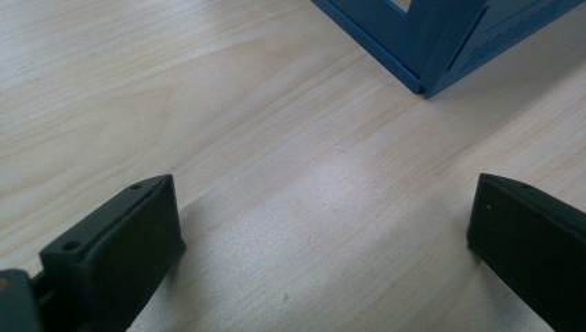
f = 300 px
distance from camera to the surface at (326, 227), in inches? 3.9 inches
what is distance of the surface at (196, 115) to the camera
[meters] 0.119 meters
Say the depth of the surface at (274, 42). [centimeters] 13.7 centimeters
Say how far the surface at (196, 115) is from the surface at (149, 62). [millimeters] 38 millimeters
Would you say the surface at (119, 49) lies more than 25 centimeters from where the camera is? no
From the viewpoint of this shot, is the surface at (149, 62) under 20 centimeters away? yes
